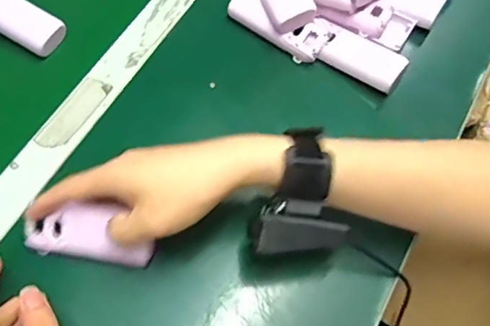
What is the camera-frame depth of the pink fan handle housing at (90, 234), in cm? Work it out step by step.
Opposite edges: (26, 225), (154, 244)
Physical size across the line of sight ≈ 10.4 cm
Size in pixels = sqrt((154 - 26)^2 + (244 - 225)^2) = 129 px
Focal length ≈ 510 px
Distance = focal length * physical size / size in pixels = 510 * 10.4 / 129 = 41.1 cm
